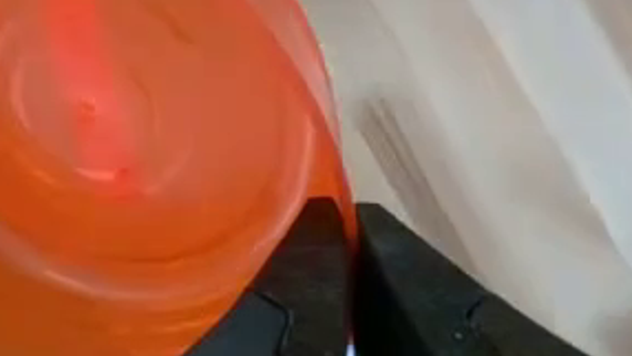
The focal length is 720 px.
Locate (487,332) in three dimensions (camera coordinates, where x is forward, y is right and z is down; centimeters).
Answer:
(6.8, 1.6, 1.4)

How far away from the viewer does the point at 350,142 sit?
0.394 metres

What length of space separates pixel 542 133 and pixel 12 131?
28.0 centimetres

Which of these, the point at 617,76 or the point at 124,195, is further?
the point at 617,76

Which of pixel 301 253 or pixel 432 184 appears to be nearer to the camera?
pixel 301 253

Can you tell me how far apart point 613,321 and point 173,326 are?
28.6cm

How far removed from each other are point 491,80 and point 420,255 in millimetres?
291

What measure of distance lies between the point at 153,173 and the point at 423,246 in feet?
0.209

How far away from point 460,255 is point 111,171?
279mm

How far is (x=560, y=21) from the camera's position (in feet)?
1.121

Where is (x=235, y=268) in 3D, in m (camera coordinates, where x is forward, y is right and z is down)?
(0.136, -0.015, 0.017)

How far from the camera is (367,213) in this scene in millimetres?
103

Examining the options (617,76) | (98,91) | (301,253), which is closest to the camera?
(301,253)

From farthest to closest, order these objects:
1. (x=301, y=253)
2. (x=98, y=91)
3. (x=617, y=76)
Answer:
(x=617, y=76) → (x=98, y=91) → (x=301, y=253)

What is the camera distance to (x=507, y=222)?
0.374m

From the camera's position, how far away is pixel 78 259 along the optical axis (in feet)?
0.462

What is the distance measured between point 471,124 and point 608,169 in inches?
2.66

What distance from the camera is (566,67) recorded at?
34.6 centimetres

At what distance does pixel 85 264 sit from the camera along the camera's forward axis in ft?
0.463

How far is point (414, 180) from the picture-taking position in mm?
387

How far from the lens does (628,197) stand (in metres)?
0.350

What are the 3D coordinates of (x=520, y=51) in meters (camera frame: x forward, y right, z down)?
(0.352, 0.100, -0.062)

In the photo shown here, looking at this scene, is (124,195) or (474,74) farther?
(474,74)
